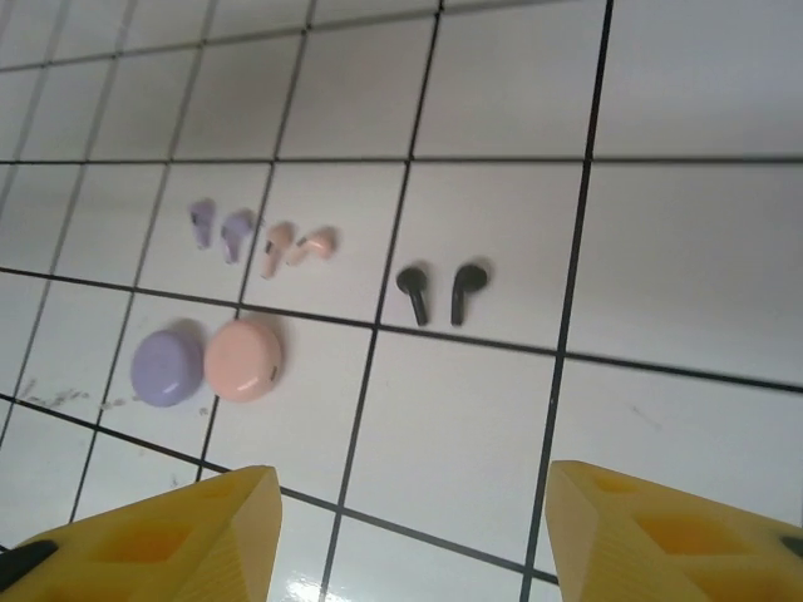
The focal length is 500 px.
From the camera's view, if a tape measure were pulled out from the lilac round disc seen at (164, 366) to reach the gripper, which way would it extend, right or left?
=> right
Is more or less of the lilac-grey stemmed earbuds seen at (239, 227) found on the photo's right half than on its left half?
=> less
